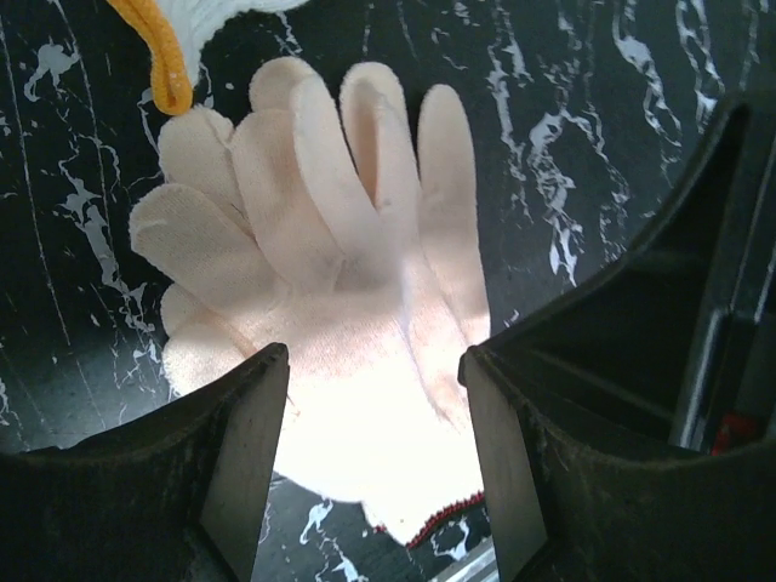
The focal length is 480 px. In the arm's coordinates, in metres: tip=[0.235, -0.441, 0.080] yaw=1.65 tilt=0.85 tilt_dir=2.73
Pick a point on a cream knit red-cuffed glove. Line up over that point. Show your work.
Cream knit red-cuffed glove: pixel (352, 303)
Where the gripper would land: (333, 332)
Offset right in the picture ≈ 0.008 m
Offset up in the picture ≈ 0.010 m
Picture right, in the arm's axes = (cos(yaw), sin(yaw)) = (cos(1.65), sin(1.65)) = (-0.079, 0.997)
Picture up, in the arm's axes = (-sin(yaw), cos(yaw)) = (-0.997, -0.079)
Move = offset right · picture right + offset up · picture up = 0.008 · (-0.079, 0.997) + 0.010 · (-0.997, -0.079) = (-0.011, 0.007) m
Target = tip + move = (0.235, -0.441) + (-0.011, 0.007) = (0.224, -0.434) m
Distance to move = √((-0.011)² + 0.007²) = 0.013 m
Lined up already (within 0.02 m)? 0.013 < 0.02, so yes
